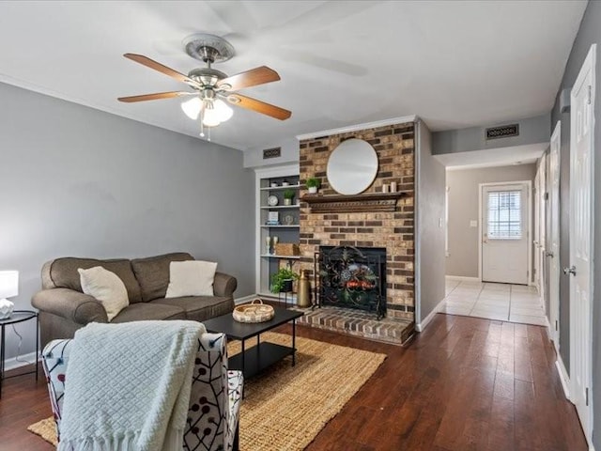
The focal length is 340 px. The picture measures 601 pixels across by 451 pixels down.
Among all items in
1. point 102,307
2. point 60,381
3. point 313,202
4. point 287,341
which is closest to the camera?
point 60,381

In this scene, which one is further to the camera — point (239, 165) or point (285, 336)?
point (239, 165)

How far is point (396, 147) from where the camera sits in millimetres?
3953

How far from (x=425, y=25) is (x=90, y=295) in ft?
10.6

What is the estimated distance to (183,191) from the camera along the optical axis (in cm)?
445

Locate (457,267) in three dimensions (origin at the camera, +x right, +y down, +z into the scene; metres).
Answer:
(3.40, 0.90, 7.29)

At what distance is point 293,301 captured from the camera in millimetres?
5270

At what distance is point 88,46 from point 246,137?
2.54 metres

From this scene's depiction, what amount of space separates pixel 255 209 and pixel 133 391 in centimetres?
457

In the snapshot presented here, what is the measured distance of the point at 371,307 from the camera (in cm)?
412

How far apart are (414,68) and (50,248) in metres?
3.58

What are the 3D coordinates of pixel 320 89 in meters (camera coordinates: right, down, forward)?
(0.18, -1.24, 3.07)

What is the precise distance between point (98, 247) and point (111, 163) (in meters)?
0.91

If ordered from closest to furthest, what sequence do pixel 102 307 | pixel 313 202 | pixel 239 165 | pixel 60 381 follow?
pixel 60 381 < pixel 102 307 < pixel 313 202 < pixel 239 165

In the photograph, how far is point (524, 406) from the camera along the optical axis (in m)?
2.29

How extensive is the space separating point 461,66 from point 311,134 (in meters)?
2.21

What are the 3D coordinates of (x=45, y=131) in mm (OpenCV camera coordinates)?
(-2362, -874, 3123)

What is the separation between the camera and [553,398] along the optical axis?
93.6 inches

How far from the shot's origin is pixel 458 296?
5.73 m

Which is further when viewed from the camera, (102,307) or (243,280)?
(243,280)

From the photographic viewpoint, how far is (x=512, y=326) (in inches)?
160

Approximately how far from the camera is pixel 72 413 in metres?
1.17

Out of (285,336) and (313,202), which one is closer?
(285,336)
